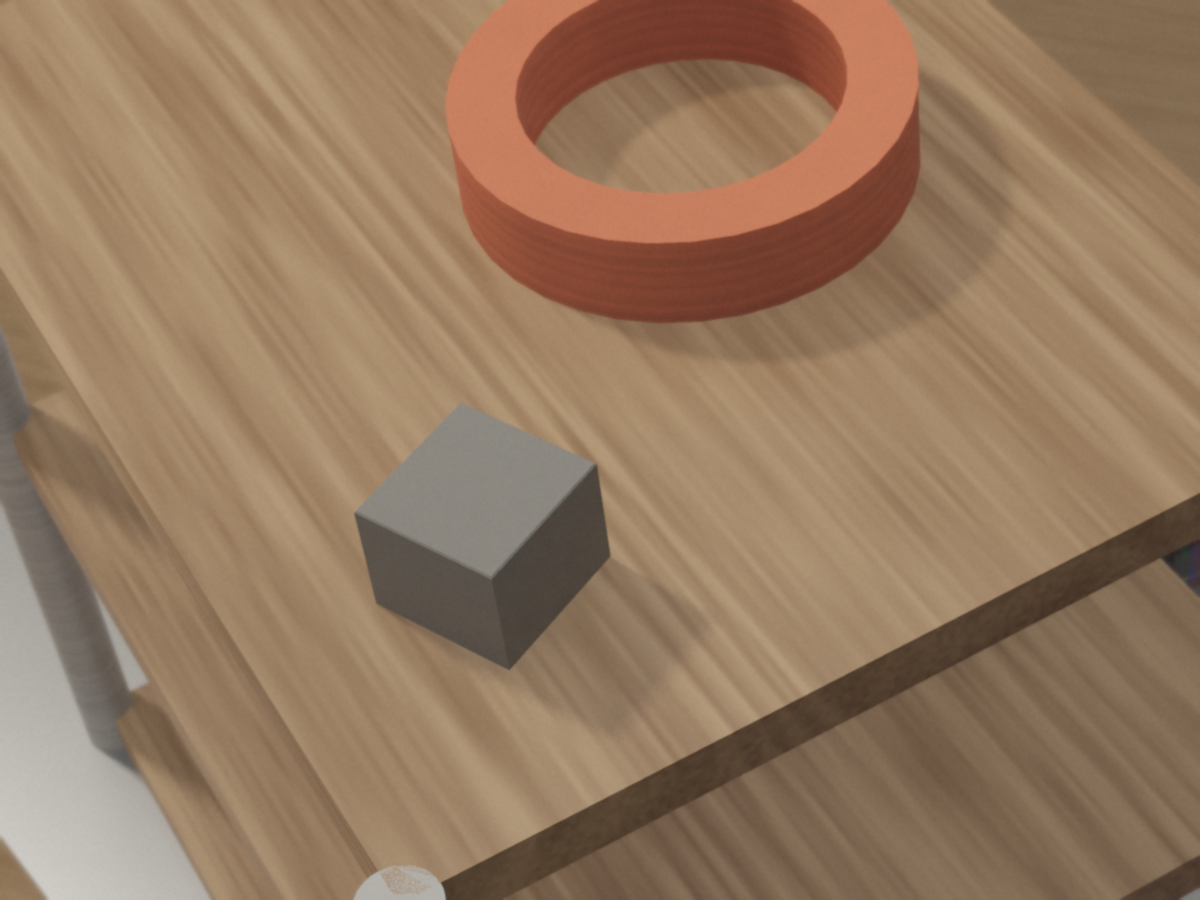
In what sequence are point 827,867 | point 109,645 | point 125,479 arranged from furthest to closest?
point 109,645 > point 827,867 > point 125,479

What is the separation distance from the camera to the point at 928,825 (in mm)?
691

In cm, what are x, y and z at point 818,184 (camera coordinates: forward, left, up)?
(62.0, -4.8, 5.8)

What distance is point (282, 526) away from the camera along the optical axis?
0.599 metres

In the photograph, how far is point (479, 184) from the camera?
0.632 meters

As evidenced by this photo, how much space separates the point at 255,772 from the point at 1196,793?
235 millimetres

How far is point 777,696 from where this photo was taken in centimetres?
55.4

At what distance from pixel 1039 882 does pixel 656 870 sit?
92 mm

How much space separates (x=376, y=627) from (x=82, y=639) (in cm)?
32.7

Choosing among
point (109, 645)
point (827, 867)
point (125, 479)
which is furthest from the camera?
point (109, 645)

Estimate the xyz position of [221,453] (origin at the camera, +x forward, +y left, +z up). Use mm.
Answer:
(616, 82, -1)

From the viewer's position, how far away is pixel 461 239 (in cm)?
65.5

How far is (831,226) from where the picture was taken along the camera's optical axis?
0.622 m

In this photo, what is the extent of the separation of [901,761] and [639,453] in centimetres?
14.4

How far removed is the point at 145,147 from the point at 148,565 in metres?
0.136

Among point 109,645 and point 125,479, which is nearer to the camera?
point 125,479

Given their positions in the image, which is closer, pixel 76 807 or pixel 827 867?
pixel 827 867

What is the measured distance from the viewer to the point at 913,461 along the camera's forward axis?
0.593 meters

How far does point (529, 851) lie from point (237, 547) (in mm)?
101

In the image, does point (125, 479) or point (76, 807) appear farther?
point (76, 807)

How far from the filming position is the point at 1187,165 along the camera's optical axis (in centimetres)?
242.3

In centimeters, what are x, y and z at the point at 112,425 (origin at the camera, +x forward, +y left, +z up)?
(62.5, 10.7, 0.5)

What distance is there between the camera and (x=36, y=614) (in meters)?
0.967
